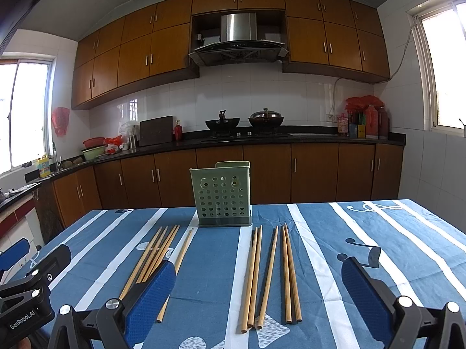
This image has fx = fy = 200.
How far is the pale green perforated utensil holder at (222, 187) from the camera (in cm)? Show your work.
Physical size: about 13.0 cm
Edges: (193, 195), (249, 193)
Apparent size = sqrt((249 - 193)^2 + (195 - 193)^2) = 56 px
Distance = focal length * physical size / apparent size = 200 * 13.0 / 56 = 46.4 cm
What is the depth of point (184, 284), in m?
0.288
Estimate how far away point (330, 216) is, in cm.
51.2
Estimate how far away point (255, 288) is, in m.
0.282
